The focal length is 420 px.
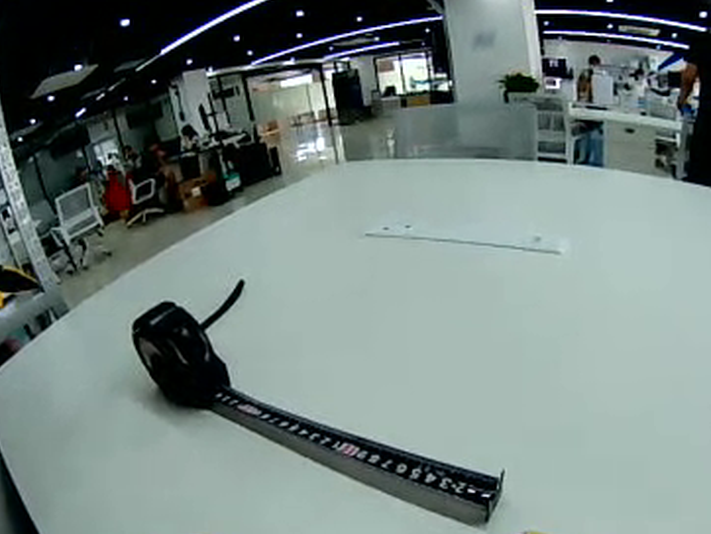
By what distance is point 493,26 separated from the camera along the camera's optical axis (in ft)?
13.717

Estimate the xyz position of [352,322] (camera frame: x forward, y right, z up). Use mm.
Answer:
(420, -3, -57)

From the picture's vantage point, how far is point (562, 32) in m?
4.951

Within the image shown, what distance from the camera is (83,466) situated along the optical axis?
0.283 meters

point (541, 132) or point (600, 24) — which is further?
point (600, 24)

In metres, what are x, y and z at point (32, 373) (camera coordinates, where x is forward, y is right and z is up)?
(0.462, -0.479, -0.128)

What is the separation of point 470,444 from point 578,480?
7.8 centimetres

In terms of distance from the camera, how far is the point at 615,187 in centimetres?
76.1

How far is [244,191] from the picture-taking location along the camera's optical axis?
4958 mm

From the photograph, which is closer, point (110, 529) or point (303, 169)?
point (110, 529)

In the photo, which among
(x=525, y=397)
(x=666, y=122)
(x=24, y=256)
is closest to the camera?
(x=525, y=397)

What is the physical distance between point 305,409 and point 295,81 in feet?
21.060

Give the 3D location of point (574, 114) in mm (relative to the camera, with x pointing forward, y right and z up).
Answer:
(2746, 1635, 1250)

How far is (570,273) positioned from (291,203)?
2.140 ft

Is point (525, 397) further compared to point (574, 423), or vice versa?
point (525, 397)

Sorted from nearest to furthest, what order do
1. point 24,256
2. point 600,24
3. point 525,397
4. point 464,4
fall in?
point 525,397 → point 24,256 → point 464,4 → point 600,24

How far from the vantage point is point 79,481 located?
26.6cm

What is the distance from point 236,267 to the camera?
2.061 feet

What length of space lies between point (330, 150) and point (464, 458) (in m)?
5.498

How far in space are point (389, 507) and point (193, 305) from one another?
0.414m

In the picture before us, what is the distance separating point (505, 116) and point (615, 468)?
1064mm

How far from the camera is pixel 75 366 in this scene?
1.486ft

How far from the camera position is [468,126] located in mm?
1136
